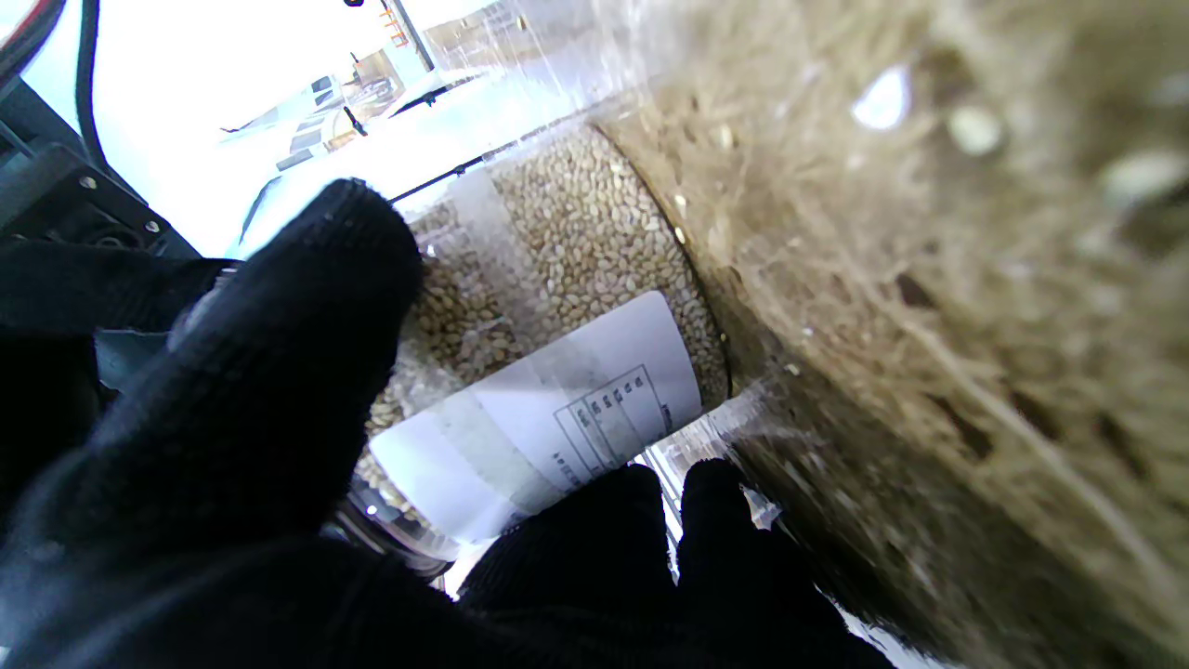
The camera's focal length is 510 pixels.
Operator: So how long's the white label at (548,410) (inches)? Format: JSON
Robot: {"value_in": 2.4}
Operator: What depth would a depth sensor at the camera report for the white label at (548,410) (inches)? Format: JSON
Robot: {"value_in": 3.8}
